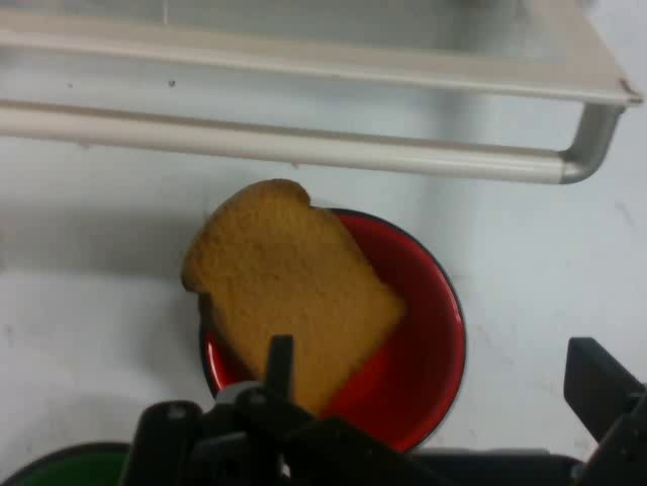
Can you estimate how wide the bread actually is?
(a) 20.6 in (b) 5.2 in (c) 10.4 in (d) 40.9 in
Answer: (b) 5.2 in
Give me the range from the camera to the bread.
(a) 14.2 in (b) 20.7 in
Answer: (a) 14.2 in
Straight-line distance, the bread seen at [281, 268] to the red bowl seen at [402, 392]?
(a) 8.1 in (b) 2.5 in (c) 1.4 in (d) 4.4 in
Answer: (d) 4.4 in
